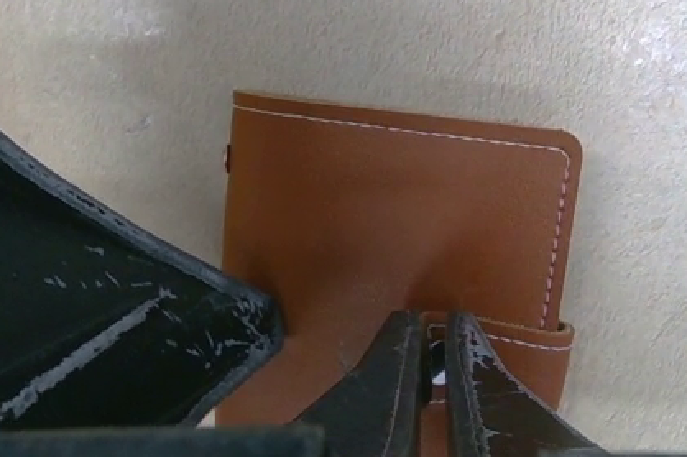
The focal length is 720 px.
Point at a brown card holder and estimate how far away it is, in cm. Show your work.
Position in the image: (400, 209)
Edges: (222, 258), (562, 274)
Apparent span = √((562 − 222)² + (274 − 258)²) = 340 px
Real span ≈ 7.6 cm
Depth = focal length × real span / apparent span = 720 × 7.6 / 340 = 16.1 cm
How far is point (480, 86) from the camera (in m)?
0.161
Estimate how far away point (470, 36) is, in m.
0.159
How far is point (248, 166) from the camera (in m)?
0.156
